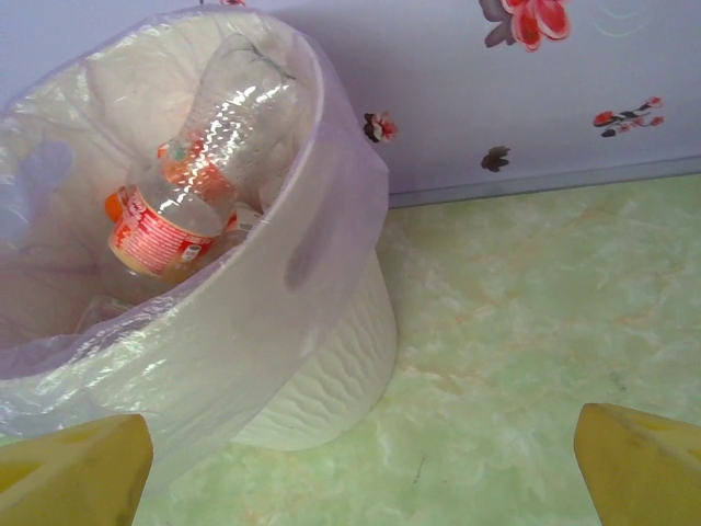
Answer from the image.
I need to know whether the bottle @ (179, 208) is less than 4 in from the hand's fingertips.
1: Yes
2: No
2: No
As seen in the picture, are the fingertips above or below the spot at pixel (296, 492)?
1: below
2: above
2: above
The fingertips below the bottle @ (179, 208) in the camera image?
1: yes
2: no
1: yes
